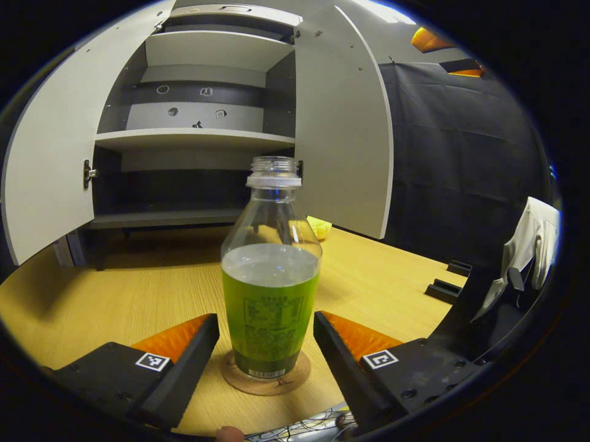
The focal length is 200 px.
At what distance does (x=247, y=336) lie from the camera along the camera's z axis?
116mm

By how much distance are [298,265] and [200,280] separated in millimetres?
311

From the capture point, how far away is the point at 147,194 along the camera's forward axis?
0.477m

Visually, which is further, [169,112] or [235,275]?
[169,112]

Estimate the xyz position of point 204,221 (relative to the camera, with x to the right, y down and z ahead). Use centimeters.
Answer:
(-17.7, 0.2, 35.7)

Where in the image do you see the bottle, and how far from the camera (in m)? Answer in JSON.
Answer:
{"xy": [271, 276], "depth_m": 0.107}

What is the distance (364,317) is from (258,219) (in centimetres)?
27.3

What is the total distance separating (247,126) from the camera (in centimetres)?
62.5

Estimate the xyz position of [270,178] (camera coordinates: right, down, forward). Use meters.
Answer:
(-0.014, -0.028, 0.114)

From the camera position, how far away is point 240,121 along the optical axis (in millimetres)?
605

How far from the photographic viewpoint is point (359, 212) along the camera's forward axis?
31.2 centimetres

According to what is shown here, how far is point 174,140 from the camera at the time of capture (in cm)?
34.0

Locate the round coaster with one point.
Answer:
(267,385)

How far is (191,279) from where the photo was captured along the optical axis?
334mm

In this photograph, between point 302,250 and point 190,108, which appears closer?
point 302,250

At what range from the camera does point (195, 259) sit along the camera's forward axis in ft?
1.388

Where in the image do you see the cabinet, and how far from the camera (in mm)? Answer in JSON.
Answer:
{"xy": [191, 123], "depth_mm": 513}

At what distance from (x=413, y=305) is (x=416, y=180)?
859 mm

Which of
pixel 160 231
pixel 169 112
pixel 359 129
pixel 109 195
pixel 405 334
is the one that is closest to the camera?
pixel 405 334

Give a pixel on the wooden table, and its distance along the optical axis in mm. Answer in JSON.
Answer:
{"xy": [129, 294], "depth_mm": 231}

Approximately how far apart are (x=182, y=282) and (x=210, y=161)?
0.442 metres
